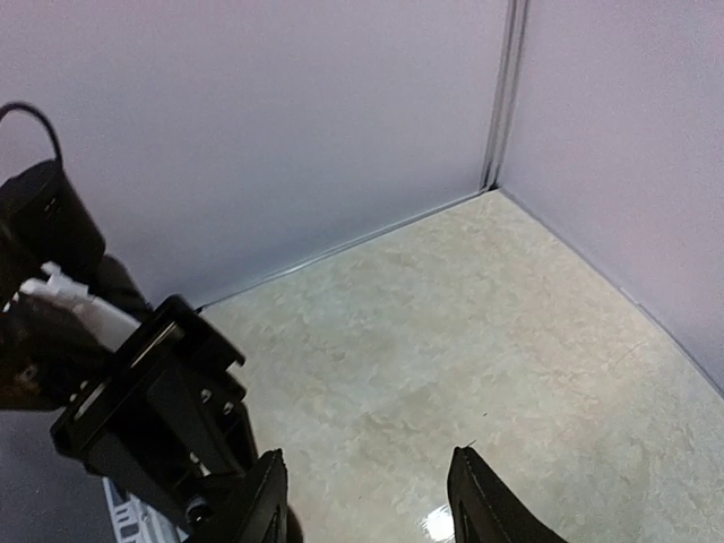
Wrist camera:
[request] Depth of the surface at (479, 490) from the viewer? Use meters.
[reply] 0.069 m
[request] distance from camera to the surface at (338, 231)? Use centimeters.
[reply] 69.4 cm
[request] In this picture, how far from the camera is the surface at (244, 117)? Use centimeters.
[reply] 47.1 cm
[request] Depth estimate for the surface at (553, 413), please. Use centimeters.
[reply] 44.1 cm
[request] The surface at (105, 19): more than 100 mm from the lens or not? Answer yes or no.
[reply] Yes
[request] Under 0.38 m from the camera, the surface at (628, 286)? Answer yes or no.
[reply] No
